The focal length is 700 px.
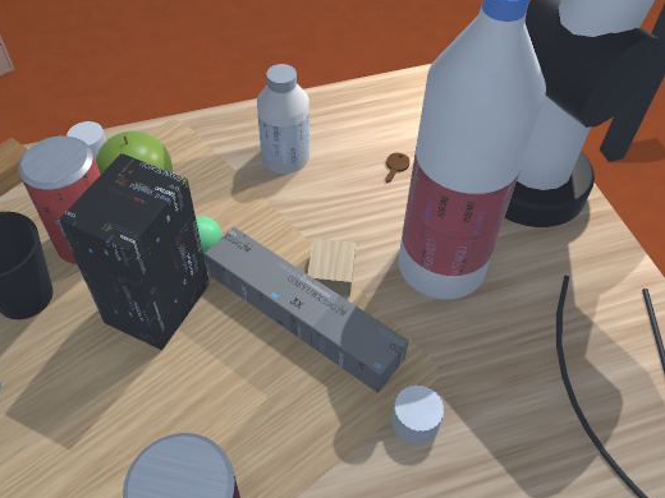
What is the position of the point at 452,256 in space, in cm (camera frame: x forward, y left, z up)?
(63.2, -10.7, -0.6)

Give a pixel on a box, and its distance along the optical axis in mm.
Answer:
[138, 248], 539 mm

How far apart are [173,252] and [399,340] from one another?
0.689ft

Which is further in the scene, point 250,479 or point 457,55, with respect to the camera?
point 250,479

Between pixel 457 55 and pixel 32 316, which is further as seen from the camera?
pixel 32 316

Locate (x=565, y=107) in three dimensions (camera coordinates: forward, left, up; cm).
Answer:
(62.3, -20.5, 12.4)

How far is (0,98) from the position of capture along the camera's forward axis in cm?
224.7

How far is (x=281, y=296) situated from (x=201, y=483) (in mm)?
214

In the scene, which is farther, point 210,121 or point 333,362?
point 210,121

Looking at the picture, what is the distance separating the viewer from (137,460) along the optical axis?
0.47m

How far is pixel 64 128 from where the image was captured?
2170mm

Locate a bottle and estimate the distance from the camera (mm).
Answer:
[283, 121], 723 mm

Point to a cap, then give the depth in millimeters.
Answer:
(417, 414), 584 millimeters

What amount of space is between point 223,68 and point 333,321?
1893 millimetres

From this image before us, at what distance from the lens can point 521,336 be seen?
2.183 ft

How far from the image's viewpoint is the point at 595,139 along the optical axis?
2.18 m

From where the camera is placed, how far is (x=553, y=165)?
2.301 ft

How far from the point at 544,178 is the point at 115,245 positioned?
0.43m

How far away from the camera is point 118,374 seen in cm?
63.2

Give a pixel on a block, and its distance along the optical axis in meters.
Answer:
(333, 264), 0.681 meters

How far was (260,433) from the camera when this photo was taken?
602mm
